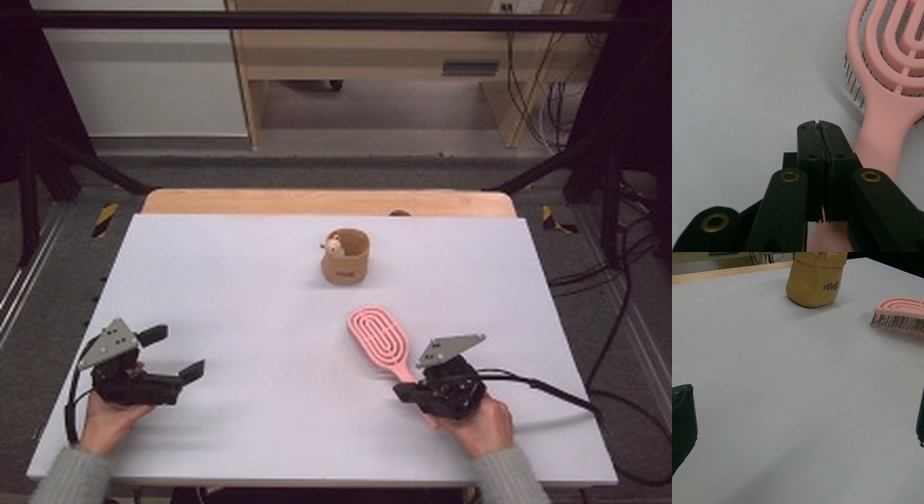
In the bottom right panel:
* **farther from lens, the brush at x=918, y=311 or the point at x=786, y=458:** The brush at x=918, y=311.
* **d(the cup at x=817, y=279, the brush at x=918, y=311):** 14 cm.
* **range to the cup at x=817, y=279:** 32 cm.
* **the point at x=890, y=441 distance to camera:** 19 cm.
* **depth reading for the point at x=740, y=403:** 19 cm.
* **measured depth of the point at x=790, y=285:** 34 cm.
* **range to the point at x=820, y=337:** 29 cm.
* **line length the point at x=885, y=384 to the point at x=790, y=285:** 21 cm.
